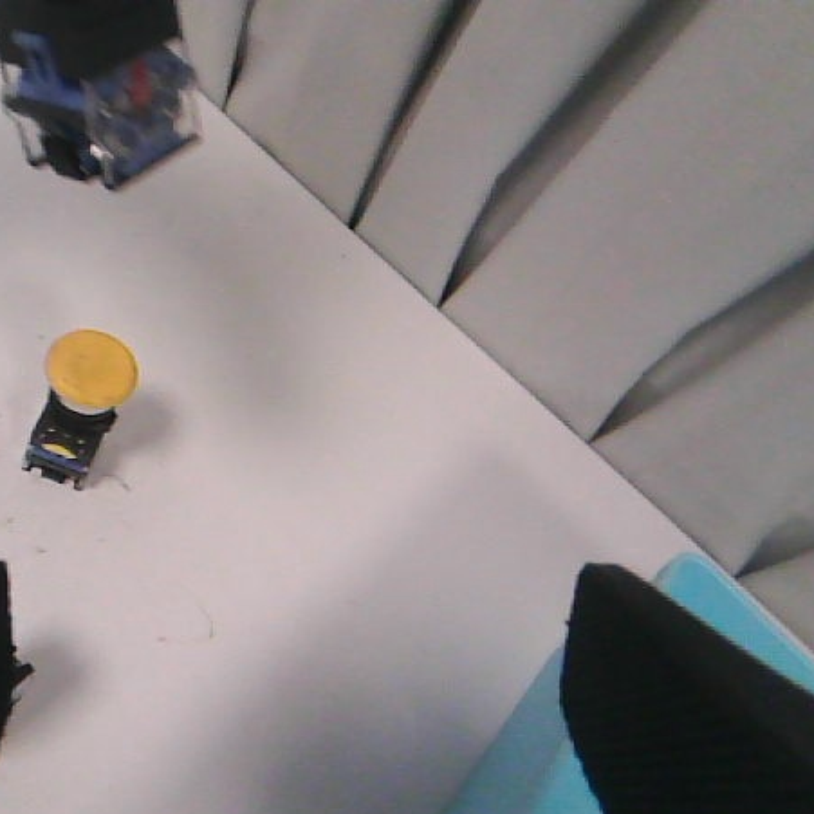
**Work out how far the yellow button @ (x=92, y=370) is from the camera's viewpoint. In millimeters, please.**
About 361 millimeters

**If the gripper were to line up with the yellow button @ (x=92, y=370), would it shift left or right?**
Left

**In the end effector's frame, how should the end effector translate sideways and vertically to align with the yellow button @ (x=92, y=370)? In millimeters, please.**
Left 83 millimeters; down 39 millimeters

